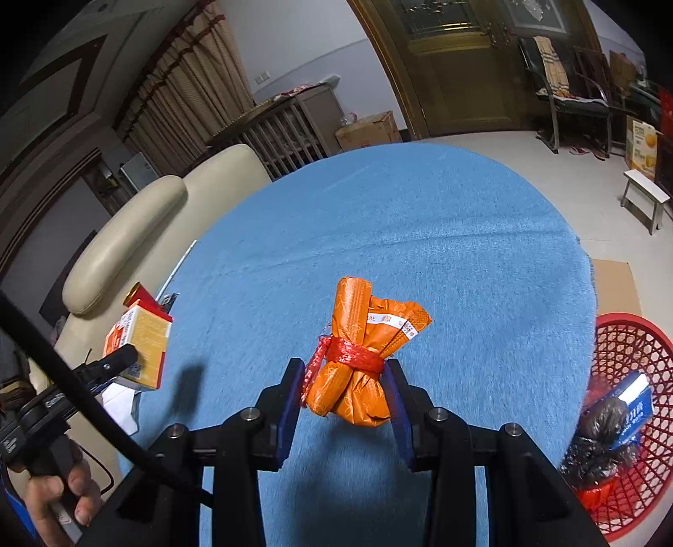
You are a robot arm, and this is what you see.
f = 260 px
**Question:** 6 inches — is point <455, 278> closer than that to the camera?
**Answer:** No.

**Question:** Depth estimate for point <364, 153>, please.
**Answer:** 558 millimeters.

